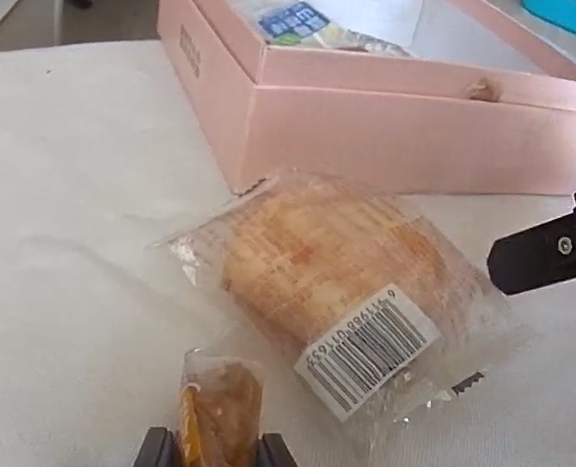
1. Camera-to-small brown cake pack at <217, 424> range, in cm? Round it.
13 cm.
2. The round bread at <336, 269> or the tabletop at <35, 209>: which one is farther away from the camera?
The tabletop.
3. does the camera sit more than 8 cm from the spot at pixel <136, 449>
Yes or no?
Yes.
